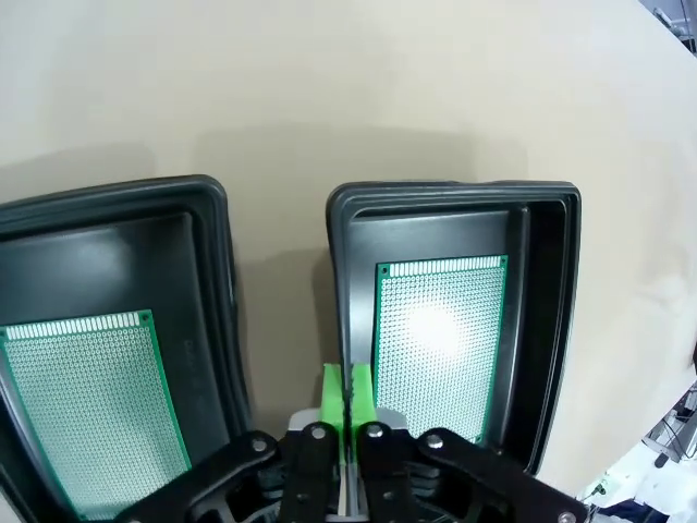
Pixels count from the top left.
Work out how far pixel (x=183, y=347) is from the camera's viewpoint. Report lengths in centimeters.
16.3 centimeters.
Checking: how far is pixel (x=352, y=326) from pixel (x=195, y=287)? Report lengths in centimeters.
6.9 centimeters.
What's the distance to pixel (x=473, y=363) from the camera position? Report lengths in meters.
0.195 meters.
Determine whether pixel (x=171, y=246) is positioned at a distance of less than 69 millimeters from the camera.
No.
